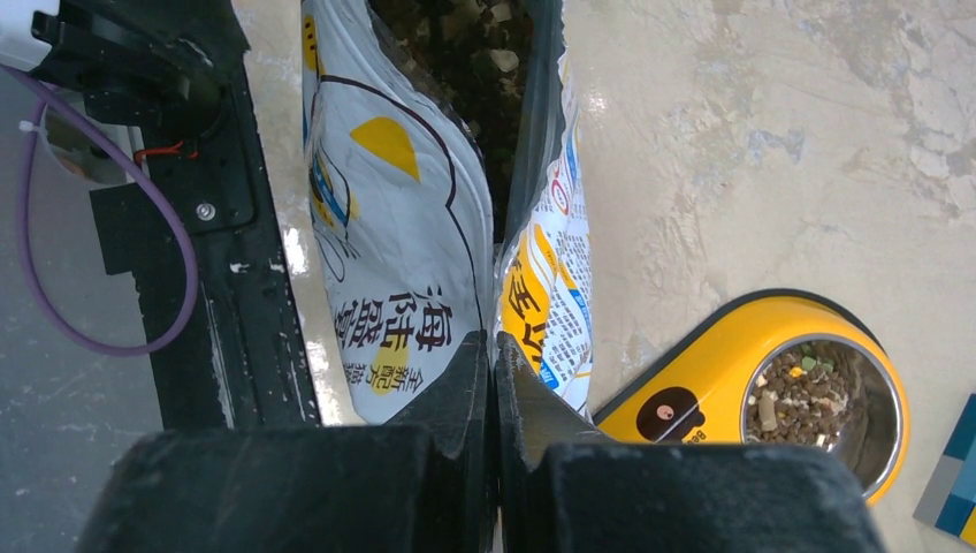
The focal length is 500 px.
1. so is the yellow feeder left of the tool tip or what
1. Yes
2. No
2
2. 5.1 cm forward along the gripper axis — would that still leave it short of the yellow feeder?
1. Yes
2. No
1
